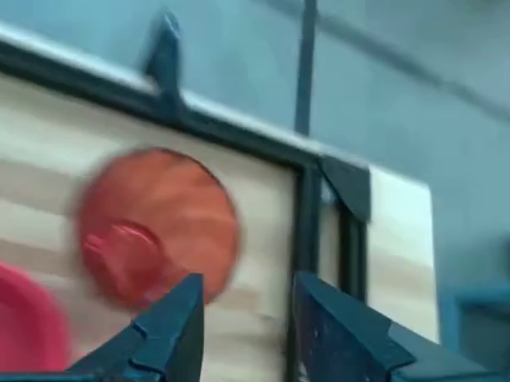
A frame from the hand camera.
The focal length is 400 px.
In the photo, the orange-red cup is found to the left of the gripper.
